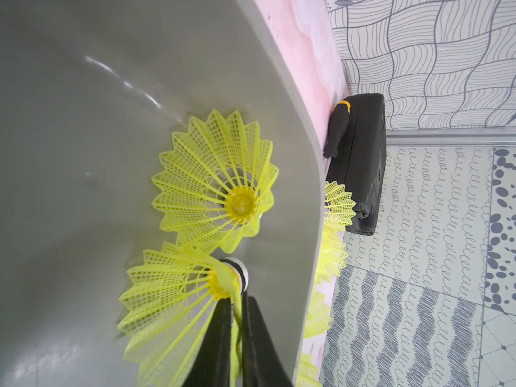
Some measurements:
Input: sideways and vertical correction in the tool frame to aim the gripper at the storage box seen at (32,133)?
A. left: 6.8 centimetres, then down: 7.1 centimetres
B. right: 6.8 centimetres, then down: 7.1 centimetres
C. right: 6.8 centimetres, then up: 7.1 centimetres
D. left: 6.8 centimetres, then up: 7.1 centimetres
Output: D
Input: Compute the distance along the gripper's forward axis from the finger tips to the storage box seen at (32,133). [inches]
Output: 0.4 inches
